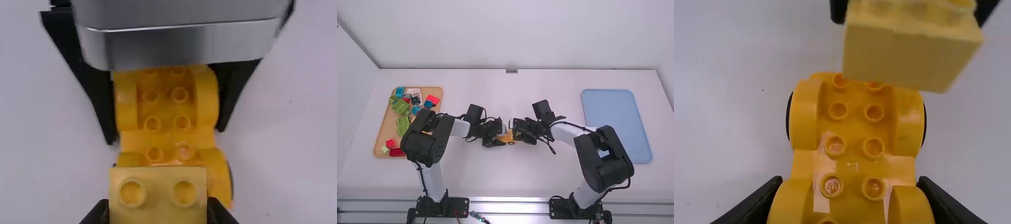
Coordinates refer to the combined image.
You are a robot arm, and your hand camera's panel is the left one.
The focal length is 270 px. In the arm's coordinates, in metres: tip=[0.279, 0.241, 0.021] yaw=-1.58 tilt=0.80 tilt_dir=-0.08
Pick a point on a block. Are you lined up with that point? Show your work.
Block: at (158, 223)
Where the gripper would land if lowered straight down: (159, 214)
Gap right in the image ≈ -0.001 m
Gap up in the image ≈ -0.003 m
Image right, in the arm's axes = (cos(yaw), sin(yaw)) = (cos(-1.58), sin(-1.58)) = (-0.009, -1.000)
Image up, in the arm's axes = (-sin(yaw), cos(yaw)) = (1.000, -0.009)
Move = gap right × image right + gap up × image up = -0.001 × (-0.009, -1.000) + (-0.003) × (1.000, -0.009) = (-0.003, 0.001) m
Goal = tip + move = (0.279, 0.241) + (-0.003, 0.001) = (0.276, 0.242) m
Length of the move = √((-0.003)² + 0.001²) = 0.003 m
Lined up (within 0.02 m)? 0.003 < 0.02, so yes
